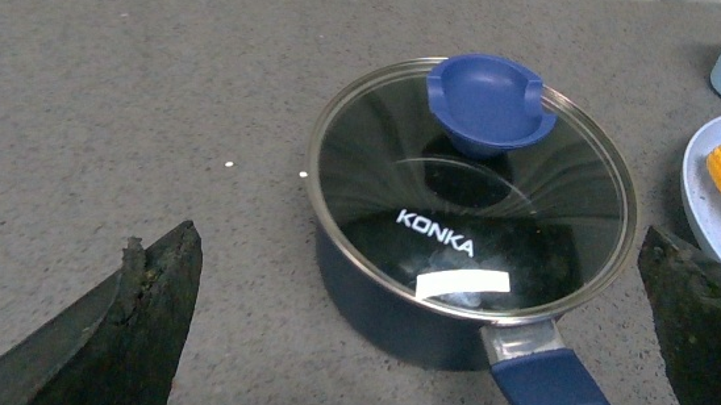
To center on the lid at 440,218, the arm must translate right.
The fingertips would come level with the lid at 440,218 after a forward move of 0.115 m.
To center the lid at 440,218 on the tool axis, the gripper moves 0.023 m right and 0.083 m down.
